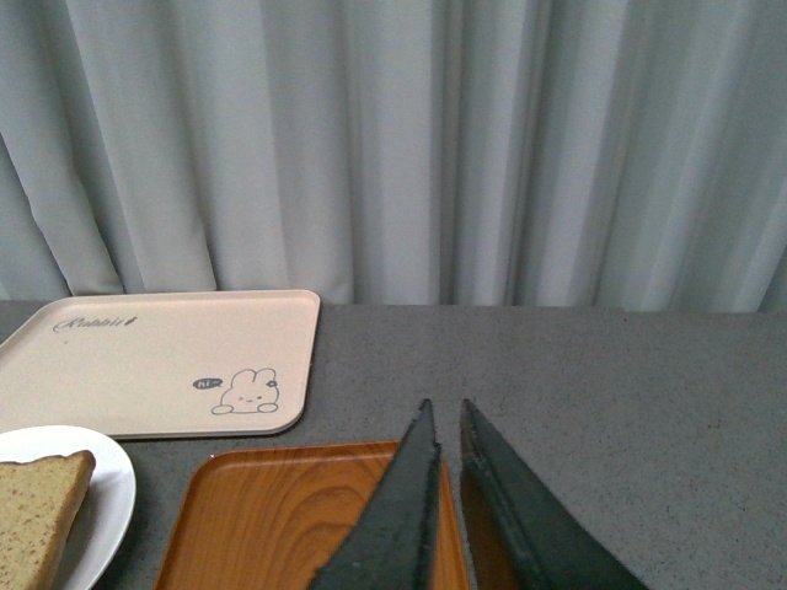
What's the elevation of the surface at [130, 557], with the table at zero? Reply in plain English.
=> Its height is 0.000 meters.
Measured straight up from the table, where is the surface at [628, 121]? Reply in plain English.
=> It's 0.246 meters up.
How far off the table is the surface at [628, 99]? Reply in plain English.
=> Its height is 0.272 meters.
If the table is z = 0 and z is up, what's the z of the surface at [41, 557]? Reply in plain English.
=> Its height is 0.054 meters.
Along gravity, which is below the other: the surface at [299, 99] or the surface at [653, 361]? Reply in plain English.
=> The surface at [653, 361] is lower.
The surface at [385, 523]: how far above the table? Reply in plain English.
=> It's 0.295 meters up.
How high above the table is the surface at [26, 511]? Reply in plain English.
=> It's 0.057 meters up.
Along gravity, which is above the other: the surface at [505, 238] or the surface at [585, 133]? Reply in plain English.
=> It's the surface at [585, 133].
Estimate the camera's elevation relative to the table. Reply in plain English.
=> The camera is at 0.354 meters.
